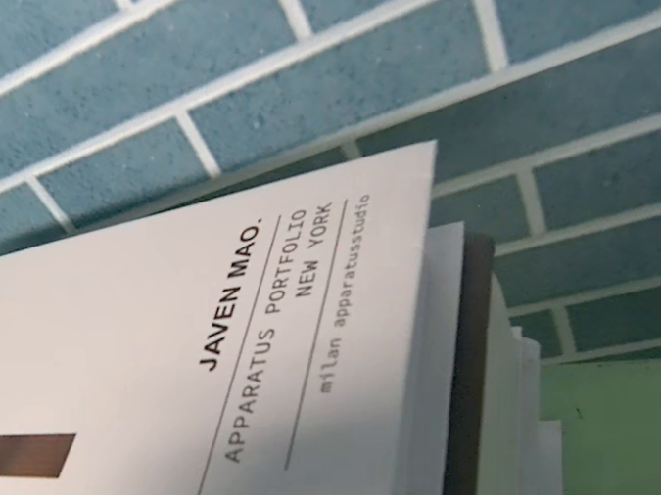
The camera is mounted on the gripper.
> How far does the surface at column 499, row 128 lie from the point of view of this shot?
299 mm.
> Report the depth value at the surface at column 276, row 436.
124 mm.
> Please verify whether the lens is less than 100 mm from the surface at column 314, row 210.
Nope.
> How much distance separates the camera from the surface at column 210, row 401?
138 mm.
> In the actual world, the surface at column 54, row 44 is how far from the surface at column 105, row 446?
197 mm.
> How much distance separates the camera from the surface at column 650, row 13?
270 mm.
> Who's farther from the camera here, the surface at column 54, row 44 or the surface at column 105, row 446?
The surface at column 54, row 44.
